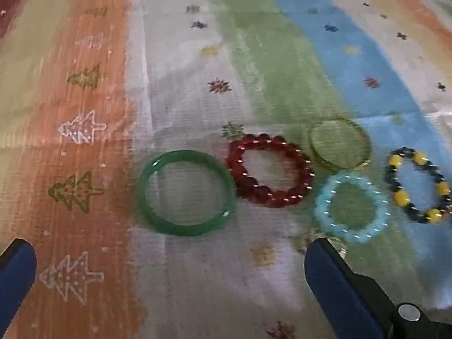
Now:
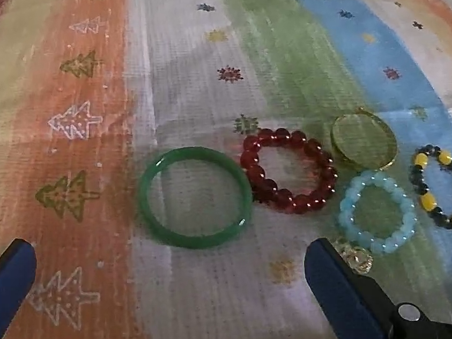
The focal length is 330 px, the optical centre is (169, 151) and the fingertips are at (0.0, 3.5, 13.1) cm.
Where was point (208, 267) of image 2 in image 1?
[197, 252]
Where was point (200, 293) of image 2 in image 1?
[190, 273]
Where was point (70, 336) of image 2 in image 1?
[77, 309]
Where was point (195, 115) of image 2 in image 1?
[188, 122]
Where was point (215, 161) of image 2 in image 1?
[204, 162]
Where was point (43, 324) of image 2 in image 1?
[54, 299]
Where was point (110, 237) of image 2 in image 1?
[112, 226]
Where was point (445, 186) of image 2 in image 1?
[419, 185]
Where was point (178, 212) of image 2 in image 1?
[171, 205]
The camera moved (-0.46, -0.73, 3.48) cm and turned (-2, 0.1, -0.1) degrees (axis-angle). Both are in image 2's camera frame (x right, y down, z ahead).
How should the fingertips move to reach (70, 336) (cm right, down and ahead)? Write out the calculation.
Match in image 1: (77, 309)
Lens distortion: too large to triangulate
Depth ≈ 15.4 cm
Right of the camera ≈ -5.4 cm
Down from the camera ≈ 10.1 cm
From the fingertips = (right, down, depth) − fingertips = (-5.4, 10.1, 15.4) − (0.0, 3.5, 13.1) = (-5.4, 6.6, 2.3) cm
Is that point where the fingertips would close? no
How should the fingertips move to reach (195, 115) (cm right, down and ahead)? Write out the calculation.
Match in image 1: (188, 122)
Lens distortion: small
Without the rotation = (188, 122) rotated by (2, -0.1, 0.1) degrees = (188, 110)
Parallax in x = 188 − 195 = -7 px, too small to triangulate
Depth ≈ 25.7 cm
Right of the camera = (x − centre x) × depth / focal length = (195 − 169) × 25.7 / 330 = 2.0 cm
Down from the camera = (y − centre y) × depth / focal length = (115 − 151) × 25.7 / 330 = -2.8 cm
From the fingertips = (right, down, depth) − fingertips = (2.0, -2.8, 25.7) − (0.0, 3.5, 13.1) = (2.0, -6.3, 12.6) cm
Is that point where the fingertips would close? no
